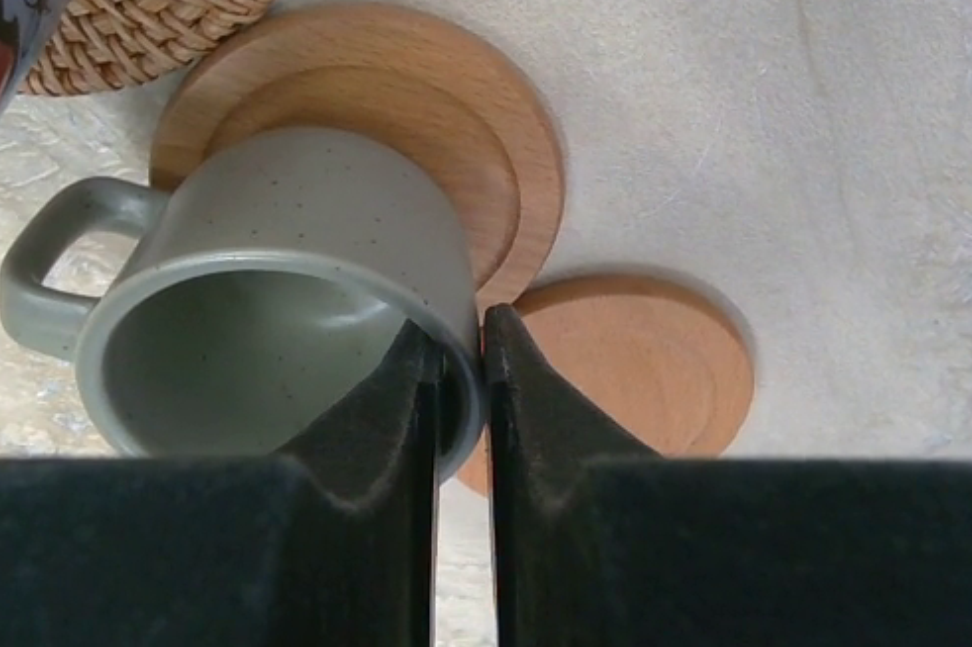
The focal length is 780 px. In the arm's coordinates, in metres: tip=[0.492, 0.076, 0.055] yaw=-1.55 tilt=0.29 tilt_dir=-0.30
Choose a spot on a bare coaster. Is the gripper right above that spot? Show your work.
Bare coaster: pixel (646, 363)
Spot straight below the gripper: (464, 316)
Error right in the picture ≈ 0.050 m
Error up in the picture ≈ -0.048 m
Picture right, in the arm's axes = (cos(yaw), sin(yaw)) = (cos(-1.55), sin(-1.55)) = (0.021, -1.000)
Picture up, in the arm's axes = (-sin(yaw), cos(yaw)) = (1.000, 0.021)
Move = error right × picture right + error up × picture up = 0.050 × (0.021, -1.000) + (-0.048) × (1.000, 0.021) = (-0.047, -0.051) m
New position = tip + move = (0.492, 0.076) + (-0.047, -0.051) = (0.445, 0.025) m
Length of the move = √((-0.047)² + (-0.051)²) = 0.069 m
Lined up (within 0.02 m)? 0.069 ≥ 0.02, so no
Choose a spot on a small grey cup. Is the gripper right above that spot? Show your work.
Small grey cup: pixel (299, 232)
Spot straight below the gripper: (464, 316)
Error right in the picture ≈ -0.025 m
Error up in the picture ≈ 0.033 m
Picture right, in the arm's axes = (cos(yaw), sin(yaw)) = (cos(-1.55), sin(-1.55)) = (0.021, -1.000)
Picture up, in the arm's axes = (-sin(yaw), cos(yaw)) = (1.000, 0.021)
Move = error right × picture right + error up × picture up = -0.025 × (0.021, -1.000) + 0.033 × (1.000, 0.021) = (0.032, 0.026) m
New position = tip + move = (0.492, 0.076) + (0.032, 0.026) = (0.524, 0.102) m
Length of the move = √(0.032² + 0.026²) = 0.041 m
Lined up (within 0.02 m)? 0.041 ≥ 0.02, so no
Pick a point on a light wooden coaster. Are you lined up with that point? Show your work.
Light wooden coaster: pixel (428, 115)
Spot straight below the gripper: (464, 316)
Error right in the picture ≈ -0.004 m
Error up in the picture ≈ 0.028 m
Picture right, in the arm's axes = (cos(yaw), sin(yaw)) = (cos(-1.55), sin(-1.55)) = (0.021, -1.000)
Picture up, in the arm's axes = (-sin(yaw), cos(yaw)) = (1.000, 0.021)
Move = error right × picture right + error up × picture up = -0.004 × (0.021, -1.000) + 0.028 × (1.000, 0.021) = (0.028, 0.005) m
New position = tip + move = (0.492, 0.076) + (0.028, 0.005) = (0.520, 0.081) m
Length of the move = √(0.028² + 0.005²) = 0.028 m
Lined up (within 0.02 m)? 0.028 ≥ 0.02, so no
